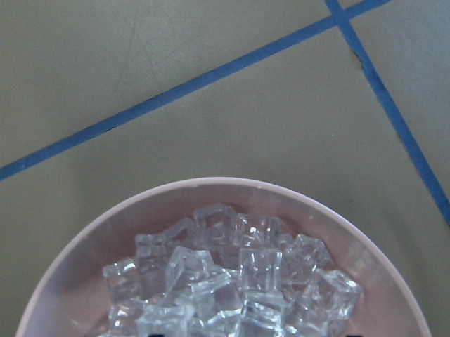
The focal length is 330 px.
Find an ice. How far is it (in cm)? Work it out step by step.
Pixel: (258, 263)
Opposite edges: (259, 291), (260, 249)
Apparent size = √((260 − 259)² + (291 − 249)²) = 42 px
True size ≈ 2.4 cm
Distance = focal length × true size / apparent size = 330 × 2.4 / 42 = 18.9 cm
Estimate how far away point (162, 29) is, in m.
0.278
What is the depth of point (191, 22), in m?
0.278
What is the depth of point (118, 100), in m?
0.272
